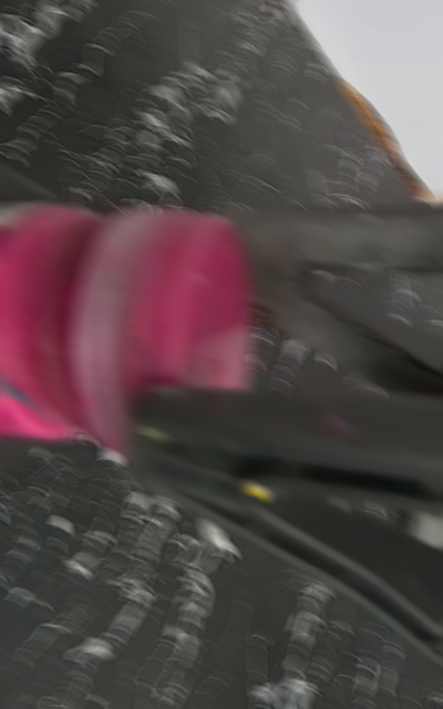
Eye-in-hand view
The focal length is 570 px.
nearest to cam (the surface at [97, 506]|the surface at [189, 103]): The surface at [97, 506].
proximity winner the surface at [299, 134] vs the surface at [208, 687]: The surface at [208, 687].
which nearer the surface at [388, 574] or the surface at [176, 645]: The surface at [388, 574].
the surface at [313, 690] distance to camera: 20.2 inches.
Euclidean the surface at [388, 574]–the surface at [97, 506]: 14.0 inches.
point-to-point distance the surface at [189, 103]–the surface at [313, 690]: 20.6 inches.
